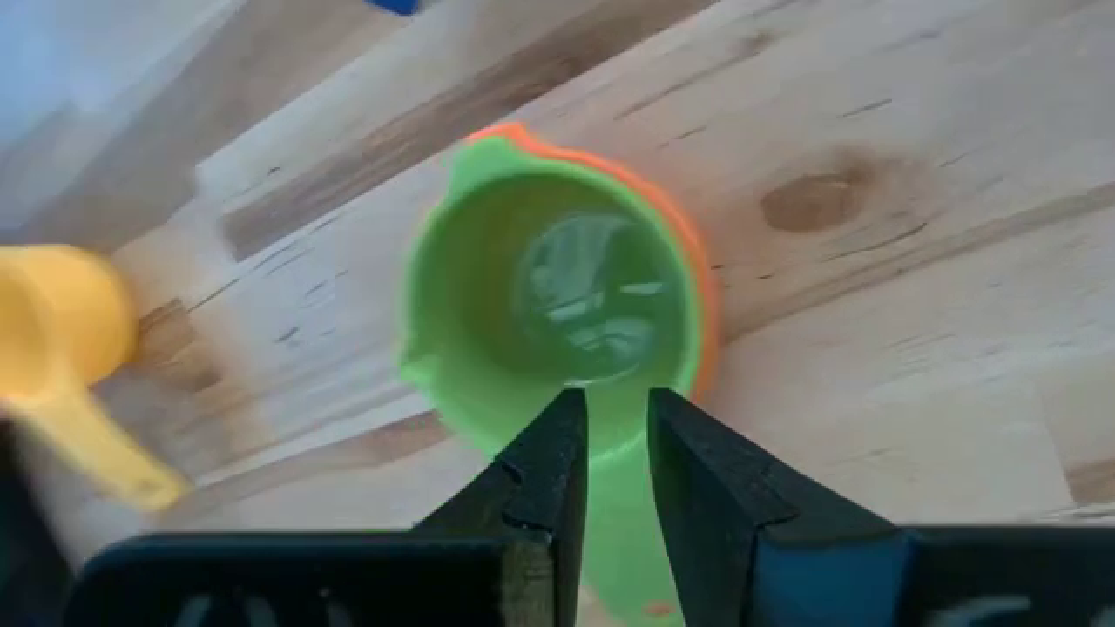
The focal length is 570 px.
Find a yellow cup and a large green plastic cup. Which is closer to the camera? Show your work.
Yellow cup: pixel (67, 319), depth ≈ 23.7 cm
Large green plastic cup: pixel (554, 305), depth ≈ 19.1 cm
Depths: 19.1 < 23.7
Closer to the camera: large green plastic cup
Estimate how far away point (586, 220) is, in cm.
18.0
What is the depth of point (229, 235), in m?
0.243
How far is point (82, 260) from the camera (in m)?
0.258
